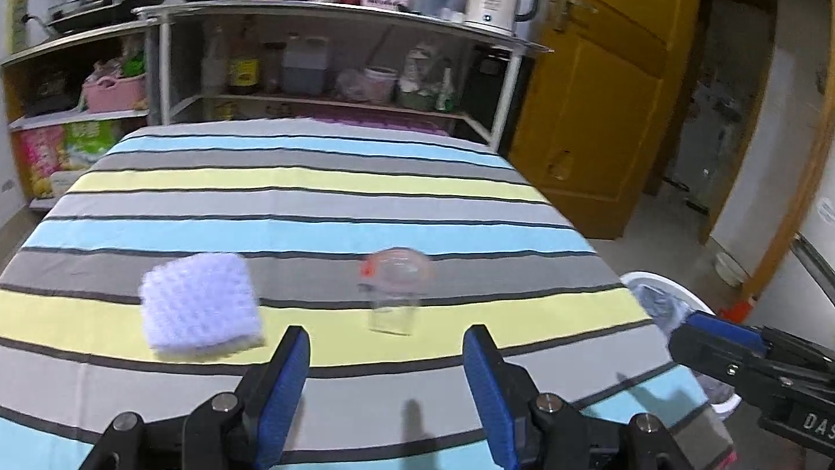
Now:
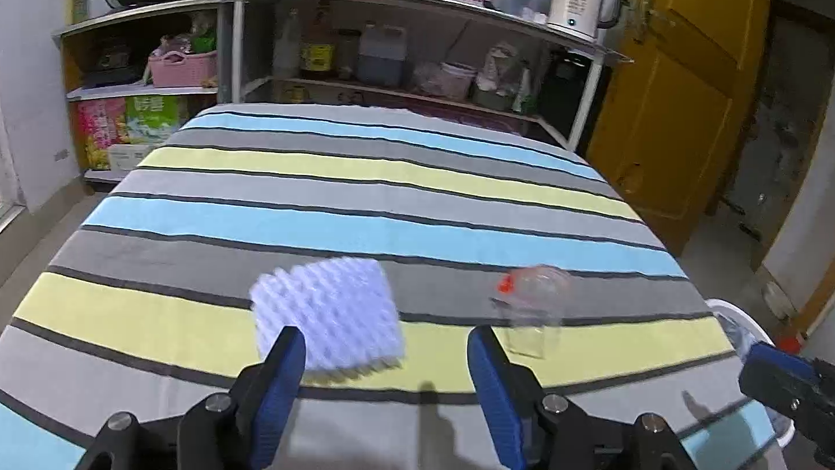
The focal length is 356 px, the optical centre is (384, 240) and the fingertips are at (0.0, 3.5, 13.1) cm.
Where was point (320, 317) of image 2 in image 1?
[184, 302]
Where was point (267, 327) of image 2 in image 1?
[147, 314]
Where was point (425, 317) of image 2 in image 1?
[295, 303]
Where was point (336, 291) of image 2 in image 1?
[197, 280]
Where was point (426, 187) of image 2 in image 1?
[314, 189]
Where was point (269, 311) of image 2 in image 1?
[148, 301]
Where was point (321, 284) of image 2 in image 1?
[184, 276]
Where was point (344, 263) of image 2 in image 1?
[204, 257]
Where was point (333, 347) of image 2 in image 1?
[195, 328]
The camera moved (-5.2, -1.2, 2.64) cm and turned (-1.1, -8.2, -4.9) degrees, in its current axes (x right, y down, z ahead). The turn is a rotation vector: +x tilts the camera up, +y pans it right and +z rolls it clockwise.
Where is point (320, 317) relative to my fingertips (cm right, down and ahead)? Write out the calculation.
Same point in image 1: (184, 302)
Lens distortion: too large to triangulate
Depth by eye ≈ 14.1 cm
Right of the camera = (x - centre x) × depth / focal length = (320 - 384) × 14.1 / 356 = -2.5 cm
Down from the camera = (y - centre y) × depth / focal length = (317 - 240) × 14.1 / 356 = 3.0 cm
Offset = (right, down, depth) - fingertips = (-2.5, 3.0, 14.1) - (0.0, 3.5, 13.1) = (-2.5, -0.5, 1.0) cm
Is that point where the fingertips would close? maybe
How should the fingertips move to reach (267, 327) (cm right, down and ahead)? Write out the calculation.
Same point in image 1: (147, 314)
Lens distortion: too large to triangulate
Depth by eye ≈ 14.3 cm
Right of the camera ≈ -5.0 cm
Down from the camera ≈ 3.7 cm
Offset = (right, down, depth) - fingertips = (-5.0, 3.7, 14.3) - (0.0, 3.5, 13.1) = (-5.0, 0.2, 1.2) cm
Is that point where the fingertips would close? maybe
